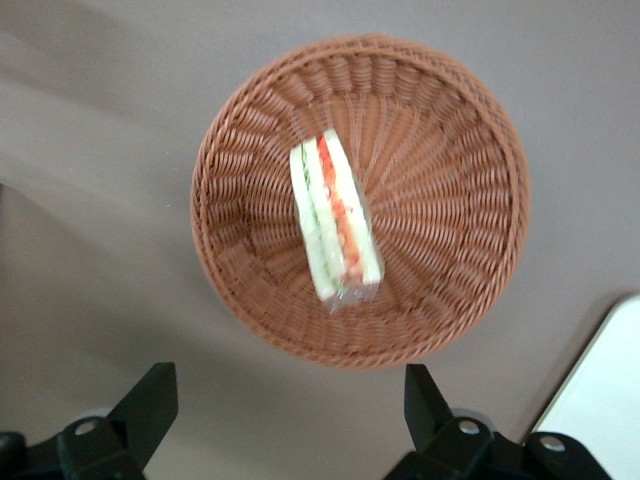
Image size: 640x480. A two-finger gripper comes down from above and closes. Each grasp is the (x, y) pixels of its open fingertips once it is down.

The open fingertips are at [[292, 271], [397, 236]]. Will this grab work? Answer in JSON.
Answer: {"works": true}

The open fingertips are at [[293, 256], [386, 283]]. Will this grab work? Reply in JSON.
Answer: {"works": true}

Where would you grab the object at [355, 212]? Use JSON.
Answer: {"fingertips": [[287, 252], [388, 215]]}

